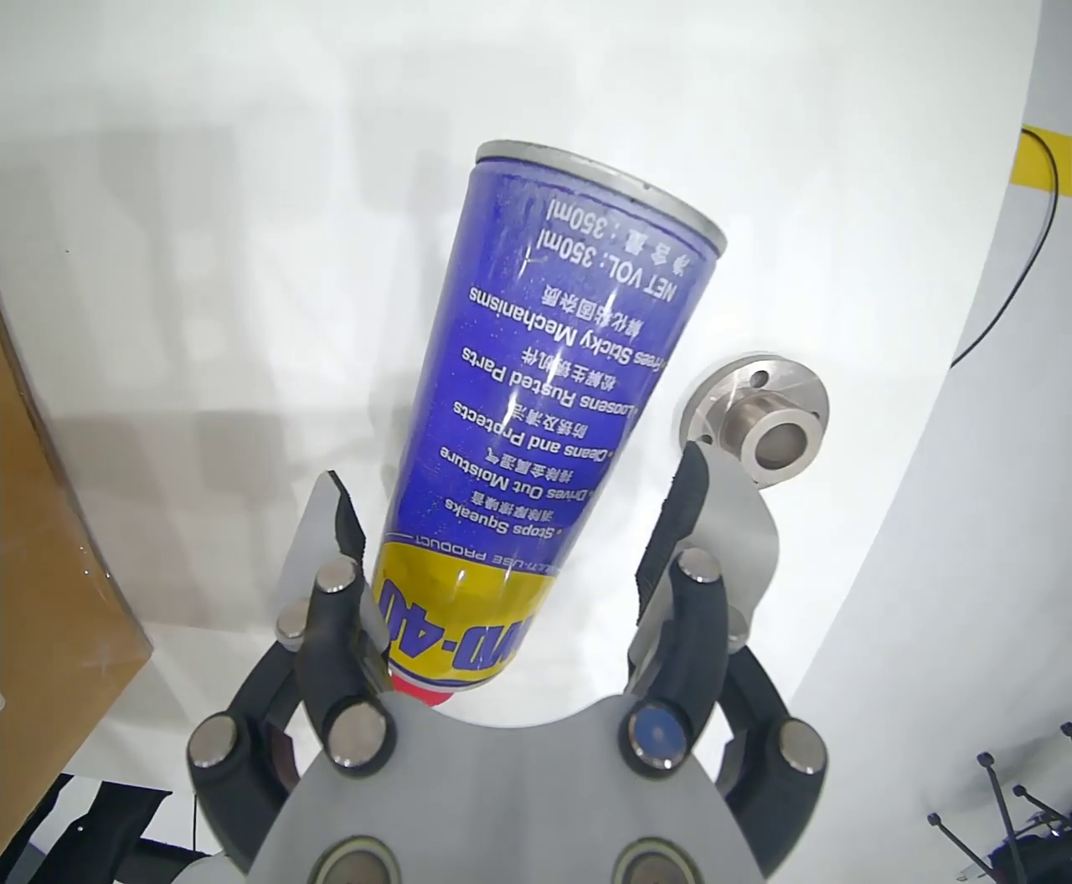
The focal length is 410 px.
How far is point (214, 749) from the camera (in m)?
0.06
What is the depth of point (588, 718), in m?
0.06
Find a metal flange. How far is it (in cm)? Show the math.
Position in the image: (765, 409)
Edge pixels: (701, 385), (819, 445)
Size in the image = √((819 − 701)² + (445 − 385)²) = 132 px
Actual size ≈ 4.7 cm
Depth = focal length × actual size ÷ size in the image = 410 × 4.7 ÷ 132 = 14.6 cm
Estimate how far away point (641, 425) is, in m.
0.17
